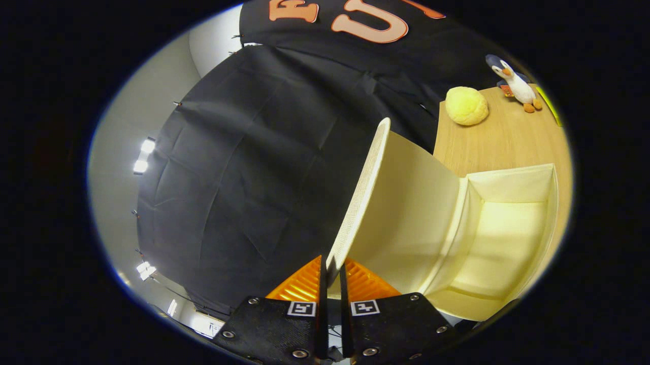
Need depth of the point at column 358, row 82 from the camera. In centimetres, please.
81.2 centimeters

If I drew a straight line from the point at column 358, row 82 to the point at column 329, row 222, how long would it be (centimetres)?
97.3 centimeters

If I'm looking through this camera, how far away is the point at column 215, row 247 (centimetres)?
69.1 centimeters

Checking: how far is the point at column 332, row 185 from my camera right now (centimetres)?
86.9 centimeters

